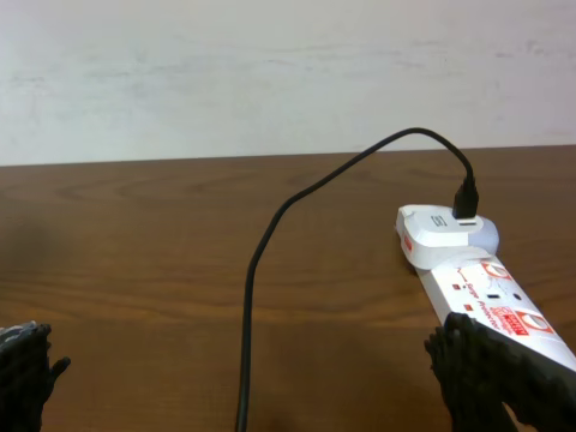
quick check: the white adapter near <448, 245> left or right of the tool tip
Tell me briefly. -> Right.
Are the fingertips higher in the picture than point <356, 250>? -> No.
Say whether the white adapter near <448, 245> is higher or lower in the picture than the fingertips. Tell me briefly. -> The white adapter near <448, 245> is higher in the picture.
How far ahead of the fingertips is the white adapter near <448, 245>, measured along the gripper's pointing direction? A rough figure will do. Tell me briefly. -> 20 cm along the approach axis.
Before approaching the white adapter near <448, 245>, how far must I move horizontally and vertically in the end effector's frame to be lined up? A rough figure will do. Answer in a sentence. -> Shift 17 cm right and 8 cm down.
